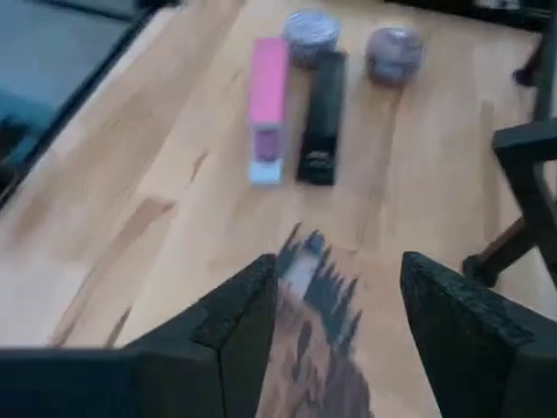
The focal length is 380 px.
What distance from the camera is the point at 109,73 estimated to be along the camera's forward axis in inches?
16.61

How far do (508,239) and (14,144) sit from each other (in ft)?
1.32

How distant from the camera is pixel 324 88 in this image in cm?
33.5

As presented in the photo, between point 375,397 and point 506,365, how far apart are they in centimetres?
21.8

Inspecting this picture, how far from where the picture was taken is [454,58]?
44.5cm

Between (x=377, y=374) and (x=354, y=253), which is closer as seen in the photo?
(x=377, y=374)

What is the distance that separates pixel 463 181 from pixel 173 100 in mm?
303

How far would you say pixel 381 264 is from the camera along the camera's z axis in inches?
11.83

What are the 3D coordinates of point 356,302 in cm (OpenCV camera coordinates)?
(6.0, 7.1, 28.3)

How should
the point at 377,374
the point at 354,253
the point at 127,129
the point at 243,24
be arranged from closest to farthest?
the point at 377,374, the point at 354,253, the point at 127,129, the point at 243,24

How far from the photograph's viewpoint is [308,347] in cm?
26.6

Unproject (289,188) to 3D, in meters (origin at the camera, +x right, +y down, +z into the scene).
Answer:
(0.010, -0.018, 0.341)

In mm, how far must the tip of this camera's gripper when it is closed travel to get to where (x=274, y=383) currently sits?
177

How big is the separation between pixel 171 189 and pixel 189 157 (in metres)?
0.04

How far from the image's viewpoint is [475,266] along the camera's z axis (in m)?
0.29

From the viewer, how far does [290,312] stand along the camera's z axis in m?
0.28

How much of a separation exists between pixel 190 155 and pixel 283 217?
0.11 metres

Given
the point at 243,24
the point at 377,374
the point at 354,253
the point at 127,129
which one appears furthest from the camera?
the point at 243,24

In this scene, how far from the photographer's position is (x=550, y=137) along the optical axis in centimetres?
17.5

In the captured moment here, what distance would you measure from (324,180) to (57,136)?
0.26 m

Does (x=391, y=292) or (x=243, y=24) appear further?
(x=243, y=24)

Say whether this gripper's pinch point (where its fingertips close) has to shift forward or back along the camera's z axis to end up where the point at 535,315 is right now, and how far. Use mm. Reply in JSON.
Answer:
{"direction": "back", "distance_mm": 42}

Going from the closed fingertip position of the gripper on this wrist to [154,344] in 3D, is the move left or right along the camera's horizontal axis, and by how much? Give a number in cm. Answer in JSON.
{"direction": "left", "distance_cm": 3.9}

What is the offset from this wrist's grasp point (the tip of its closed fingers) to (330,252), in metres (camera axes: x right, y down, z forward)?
(0.023, 0.017, 0.199)

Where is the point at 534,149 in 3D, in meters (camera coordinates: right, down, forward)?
(0.132, -0.031, 0.183)

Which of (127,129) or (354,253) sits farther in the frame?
(127,129)

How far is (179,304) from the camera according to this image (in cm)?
28.4
